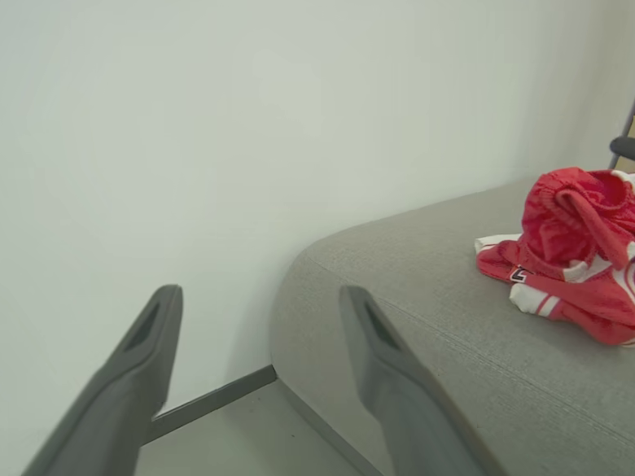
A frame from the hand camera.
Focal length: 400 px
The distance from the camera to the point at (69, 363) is 47.0 cm.
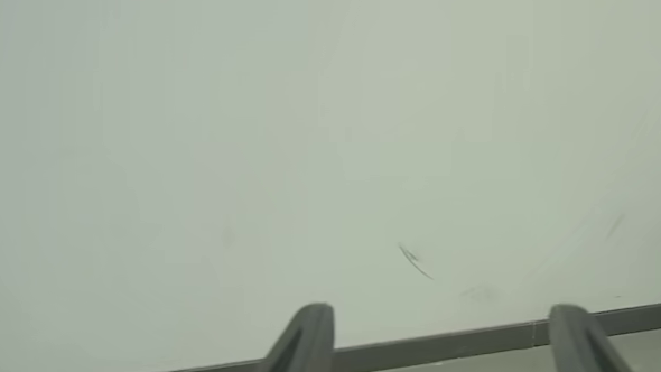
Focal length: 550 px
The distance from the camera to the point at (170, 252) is 64.0 cm.
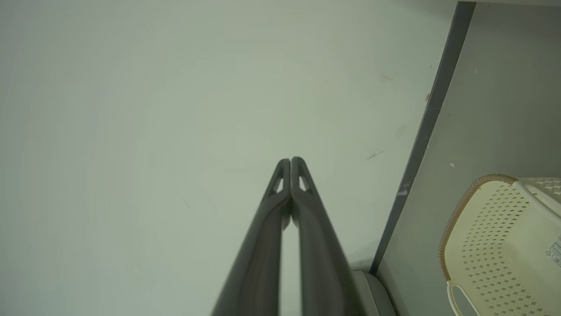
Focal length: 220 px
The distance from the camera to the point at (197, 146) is 46.3 cm.
